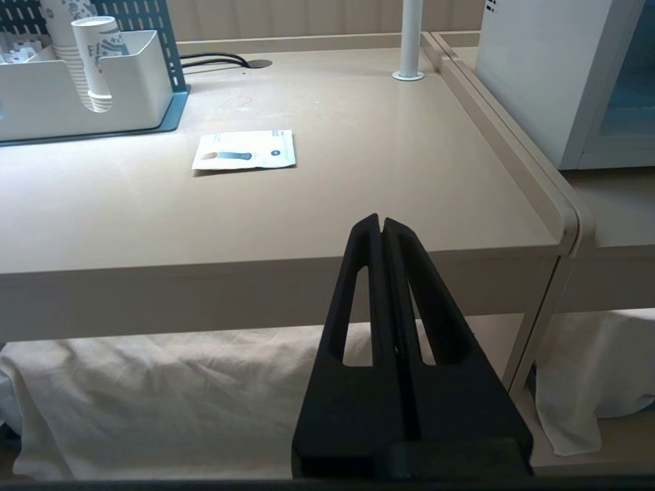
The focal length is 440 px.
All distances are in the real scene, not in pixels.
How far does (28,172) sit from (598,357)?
34.26 inches

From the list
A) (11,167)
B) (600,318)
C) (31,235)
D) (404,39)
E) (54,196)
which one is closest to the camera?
(31,235)

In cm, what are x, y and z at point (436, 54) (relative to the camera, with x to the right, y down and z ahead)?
(20.2, -35.4, 82.4)

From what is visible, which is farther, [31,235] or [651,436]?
[651,436]

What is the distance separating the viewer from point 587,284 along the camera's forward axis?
45.2cm

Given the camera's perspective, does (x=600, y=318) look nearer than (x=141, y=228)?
No

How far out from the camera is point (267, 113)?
0.686 m

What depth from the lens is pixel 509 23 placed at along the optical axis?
0.598 meters

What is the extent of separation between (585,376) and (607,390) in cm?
4.8

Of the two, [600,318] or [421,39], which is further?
[421,39]

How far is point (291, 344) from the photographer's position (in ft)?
2.381

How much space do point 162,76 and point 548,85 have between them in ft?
1.786

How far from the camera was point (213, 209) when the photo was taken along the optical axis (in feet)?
1.592

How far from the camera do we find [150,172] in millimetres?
555

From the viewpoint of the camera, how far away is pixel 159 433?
0.758 metres

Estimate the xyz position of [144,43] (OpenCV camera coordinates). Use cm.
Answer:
(-27.1, -30.0, 67.5)

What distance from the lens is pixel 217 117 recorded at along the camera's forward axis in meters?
0.684

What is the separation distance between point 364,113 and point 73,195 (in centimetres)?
40.3

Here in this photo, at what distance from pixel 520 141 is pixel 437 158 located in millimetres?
100

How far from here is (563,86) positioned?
0.473 m

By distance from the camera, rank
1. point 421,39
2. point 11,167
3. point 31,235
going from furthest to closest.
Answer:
point 421,39
point 11,167
point 31,235

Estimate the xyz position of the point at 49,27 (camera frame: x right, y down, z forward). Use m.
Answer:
(-0.381, -0.299, 0.629)

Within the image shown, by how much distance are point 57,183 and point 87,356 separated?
331mm
